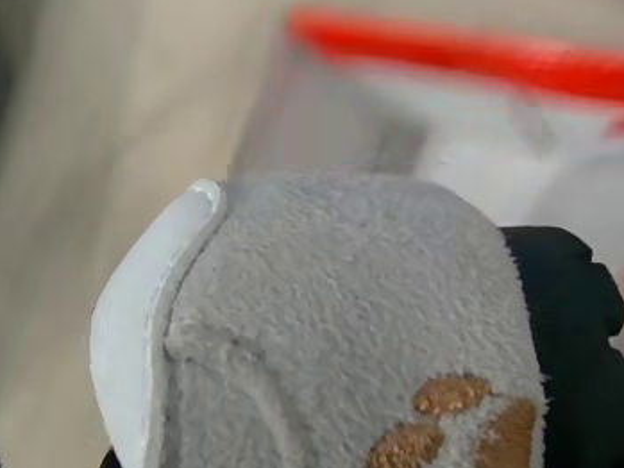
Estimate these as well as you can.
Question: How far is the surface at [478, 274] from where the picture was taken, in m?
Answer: around 0.066 meters

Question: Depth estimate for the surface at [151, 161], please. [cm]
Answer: around 35.2 centimeters

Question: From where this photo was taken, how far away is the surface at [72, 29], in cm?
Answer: around 40.2 centimeters

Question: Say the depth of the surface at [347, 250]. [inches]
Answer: around 2.7 inches

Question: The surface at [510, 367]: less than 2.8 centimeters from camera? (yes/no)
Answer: no

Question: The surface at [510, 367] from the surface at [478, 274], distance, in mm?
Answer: around 10 millimeters

